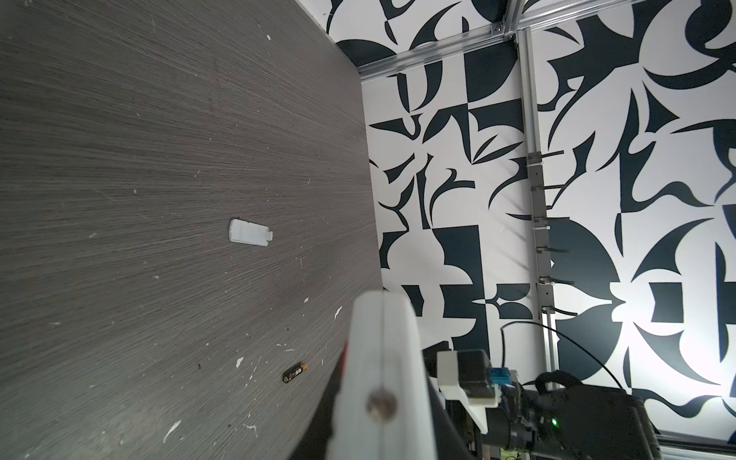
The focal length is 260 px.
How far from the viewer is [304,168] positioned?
0.452 m

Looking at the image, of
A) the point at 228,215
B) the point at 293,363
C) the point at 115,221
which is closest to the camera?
the point at 115,221

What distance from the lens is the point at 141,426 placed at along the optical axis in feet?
0.683

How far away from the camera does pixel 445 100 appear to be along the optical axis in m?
0.750

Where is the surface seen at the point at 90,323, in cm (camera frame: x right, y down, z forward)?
(-20.7, 7.0, 18.6)

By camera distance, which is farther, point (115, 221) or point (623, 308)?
point (623, 308)

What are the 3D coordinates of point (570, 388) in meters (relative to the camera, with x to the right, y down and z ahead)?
(0.172, 0.141, 0.229)

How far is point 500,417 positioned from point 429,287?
21.08 inches

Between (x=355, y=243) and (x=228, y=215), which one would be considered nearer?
(x=228, y=215)

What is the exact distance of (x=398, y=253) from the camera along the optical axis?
32.80 inches

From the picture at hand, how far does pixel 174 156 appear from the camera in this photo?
0.249m

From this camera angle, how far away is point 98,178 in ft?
0.642

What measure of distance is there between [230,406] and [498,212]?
707mm

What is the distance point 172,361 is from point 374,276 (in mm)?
527

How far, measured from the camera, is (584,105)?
649 millimetres

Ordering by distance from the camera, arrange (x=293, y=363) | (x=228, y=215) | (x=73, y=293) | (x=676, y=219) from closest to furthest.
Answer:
(x=73, y=293), (x=228, y=215), (x=293, y=363), (x=676, y=219)

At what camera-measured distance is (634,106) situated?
24.31 inches

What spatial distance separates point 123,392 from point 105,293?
7.4 centimetres

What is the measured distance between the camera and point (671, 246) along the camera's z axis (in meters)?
0.617

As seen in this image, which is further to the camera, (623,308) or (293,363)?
(623,308)

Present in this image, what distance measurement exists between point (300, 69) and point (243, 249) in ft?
1.068

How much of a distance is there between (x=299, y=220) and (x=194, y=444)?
0.272 metres

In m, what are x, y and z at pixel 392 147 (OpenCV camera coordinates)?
(0.048, -0.212, 0.810)
